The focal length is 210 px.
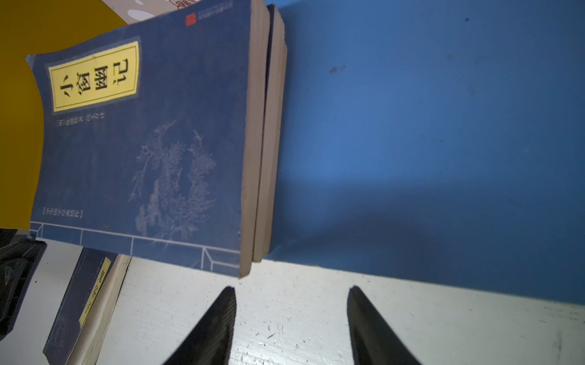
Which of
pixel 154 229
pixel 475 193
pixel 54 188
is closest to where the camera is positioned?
pixel 475 193

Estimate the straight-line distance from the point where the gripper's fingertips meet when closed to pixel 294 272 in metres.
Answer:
0.159

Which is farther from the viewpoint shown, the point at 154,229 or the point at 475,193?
the point at 154,229

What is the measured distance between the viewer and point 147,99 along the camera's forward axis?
0.119 m

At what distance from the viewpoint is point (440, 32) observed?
0.353 feet

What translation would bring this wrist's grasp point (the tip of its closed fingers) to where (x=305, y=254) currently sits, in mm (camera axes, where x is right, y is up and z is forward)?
(8, 15, 10)

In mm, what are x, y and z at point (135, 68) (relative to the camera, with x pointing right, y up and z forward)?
(-95, 63, 124)

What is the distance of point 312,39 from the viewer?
0.449 feet

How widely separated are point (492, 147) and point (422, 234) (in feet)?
0.151

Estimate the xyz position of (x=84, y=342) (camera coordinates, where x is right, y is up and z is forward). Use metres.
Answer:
(-0.311, -0.230, 0.307)

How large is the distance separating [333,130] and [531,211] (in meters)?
0.086

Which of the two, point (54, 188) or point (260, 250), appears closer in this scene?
point (260, 250)

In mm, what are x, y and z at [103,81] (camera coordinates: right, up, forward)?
(-122, 60, 133)

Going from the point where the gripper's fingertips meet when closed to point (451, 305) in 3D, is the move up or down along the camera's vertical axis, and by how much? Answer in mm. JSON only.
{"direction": "down", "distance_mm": 58}

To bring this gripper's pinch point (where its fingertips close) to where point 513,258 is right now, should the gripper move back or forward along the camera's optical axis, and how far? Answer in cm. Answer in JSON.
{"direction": "back", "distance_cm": 1.8}

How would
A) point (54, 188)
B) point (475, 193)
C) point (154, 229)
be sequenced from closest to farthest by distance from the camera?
point (475, 193) → point (154, 229) → point (54, 188)

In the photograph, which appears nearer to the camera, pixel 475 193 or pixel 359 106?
pixel 475 193

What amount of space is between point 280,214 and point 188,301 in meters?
0.259

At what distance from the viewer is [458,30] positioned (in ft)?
0.344

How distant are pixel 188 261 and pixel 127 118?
91 millimetres

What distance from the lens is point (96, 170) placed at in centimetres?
12.9

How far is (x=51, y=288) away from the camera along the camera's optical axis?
1.312ft

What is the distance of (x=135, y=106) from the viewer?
0.122 metres

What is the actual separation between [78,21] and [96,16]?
1.8 cm

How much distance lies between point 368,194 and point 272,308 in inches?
8.07

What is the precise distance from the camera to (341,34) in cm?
13.0

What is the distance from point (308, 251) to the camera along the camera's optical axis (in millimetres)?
104
